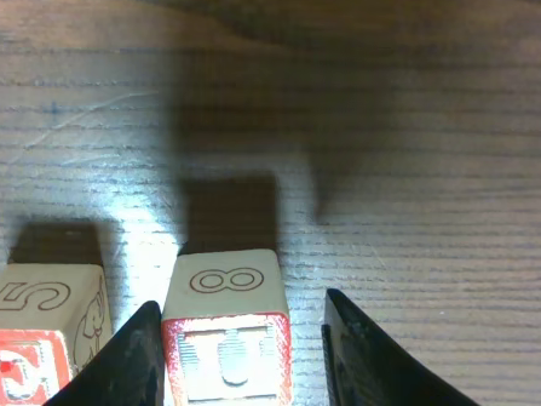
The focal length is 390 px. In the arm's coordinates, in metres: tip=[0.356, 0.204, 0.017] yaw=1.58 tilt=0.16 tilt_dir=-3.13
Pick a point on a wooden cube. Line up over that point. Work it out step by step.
Wooden cube: at (226, 314)
Going straight down, the gripper lands at: (231, 330)
Error right in the image ~ -0.001 m
Error up in the image ~ 0.005 m
Image right, in the arm's axes = (cos(yaw), sin(yaw)) = (cos(1.58), sin(1.58)) = (-0.009, 1.000)
Image up, in the arm's axes = (-sin(yaw), cos(yaw)) = (-1.000, -0.009)
Move = error right * image right + error up * image up = -0.001 * (-0.009, 1.000) + 0.005 * (-1.000, -0.009) = (-0.005, -0.001) m
Target = tip + move = (0.356, 0.204) + (-0.005, -0.001) = (0.351, 0.203) m
Length of the move = sqrt((-0.005)**2 + (-0.001)**2) = 0.005 m
Lined up before the move (within 0.02 m)? 0.005 < 0.02, so yes
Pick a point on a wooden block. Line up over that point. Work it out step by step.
Wooden block: at (27, 332)
Going straight down, the gripper lands at: (231, 330)
Error right in the image ~ -0.048 m
Error up in the image ~ 0.000 m
Image right, in the arm's axes = (cos(yaw), sin(yaw)) = (cos(1.58), sin(1.58)) = (-0.009, 1.000)
Image up, in the arm's axes = (-sin(yaw), cos(yaw)) = (-1.000, -0.009)
Move = error right * image right + error up * image up = -0.048 * (-0.009, 1.000) + 0.000 * (-1.000, -0.009) = (0.000, -0.048) m
Target = tip + move = (0.356, 0.204) + (0.000, -0.048) = (0.356, 0.156) m
Length of the move = sqrt(0.000**2 + (-0.048)**2) = 0.048 m
Lined up before the move (within 0.02 m)? 0.048 >= 0.02, so no
